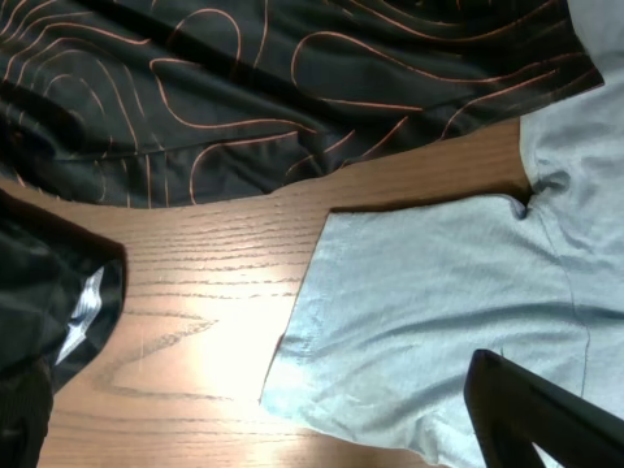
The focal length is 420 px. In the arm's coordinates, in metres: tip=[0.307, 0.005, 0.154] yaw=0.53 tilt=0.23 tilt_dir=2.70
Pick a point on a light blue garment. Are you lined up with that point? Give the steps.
Light blue garment: at (537, 284)
Spot straight below the gripper: (291, 224)
Gap right in the picture ≈ 0.141 m
Gap up in the picture ≈ -0.028 m
Picture right, in the arm's axes = (cos(yaw), sin(yaw)) = (cos(0.53), sin(0.53)) = (0.863, 0.506)
Picture up, in the arm's axes = (-sin(yaw), cos(yaw)) = (-0.506, 0.863)
Move = gap right × picture right + gap up × picture up = 0.141 × (0.863, 0.506) + (-0.028) × (-0.506, 0.863) = (0.136, 0.047) m
New position = tip + move = (0.307, 0.005) + (0.136, 0.047) = (0.443, 0.052) m
Length of the move = √(0.136² + 0.047²) = 0.144 m
Lined up (within 0.02 m)? 0.144 ≥ 0.02, so no
